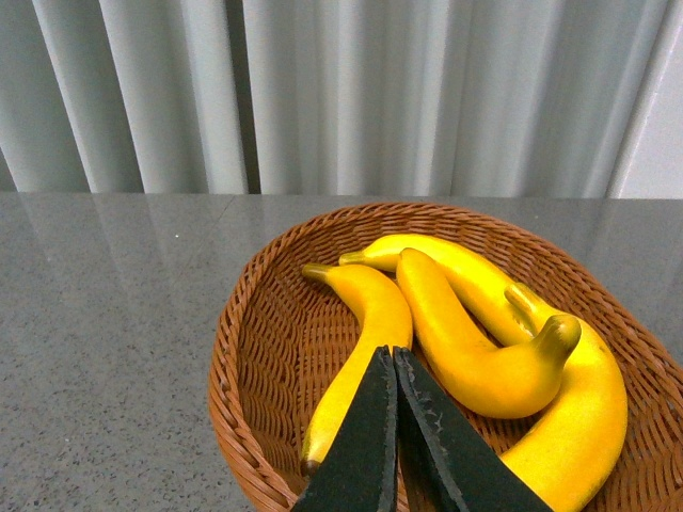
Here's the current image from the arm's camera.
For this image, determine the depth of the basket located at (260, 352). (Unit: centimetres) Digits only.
27.6
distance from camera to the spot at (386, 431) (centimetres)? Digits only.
7.2
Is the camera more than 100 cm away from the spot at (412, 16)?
no
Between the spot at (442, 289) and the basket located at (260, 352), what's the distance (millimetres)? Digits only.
140
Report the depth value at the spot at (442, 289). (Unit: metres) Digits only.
0.318
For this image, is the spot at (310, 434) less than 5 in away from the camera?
no
